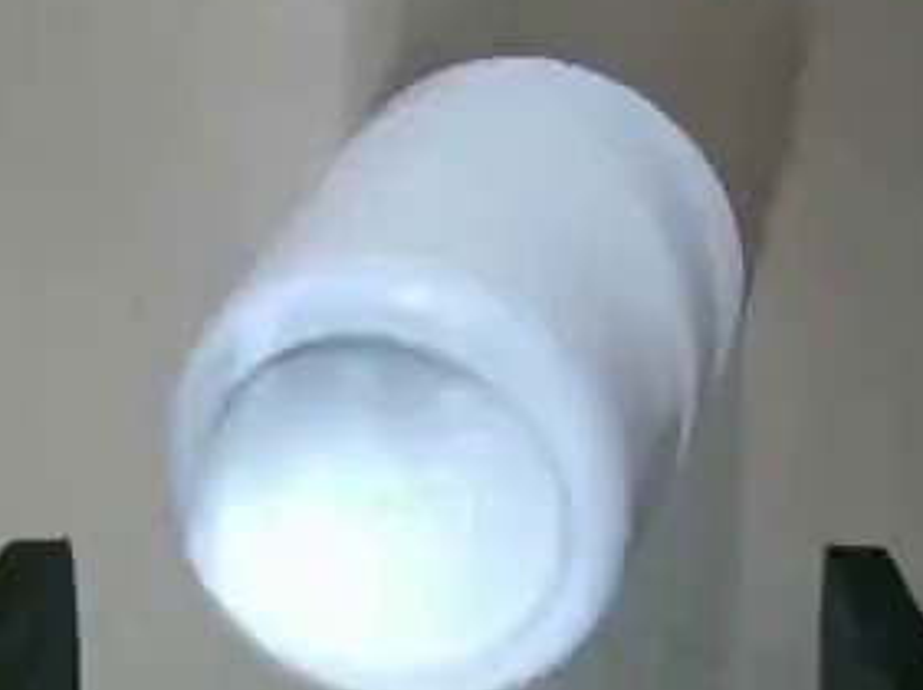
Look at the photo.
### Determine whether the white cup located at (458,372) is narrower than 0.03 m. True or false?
False

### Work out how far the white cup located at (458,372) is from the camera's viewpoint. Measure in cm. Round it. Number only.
14

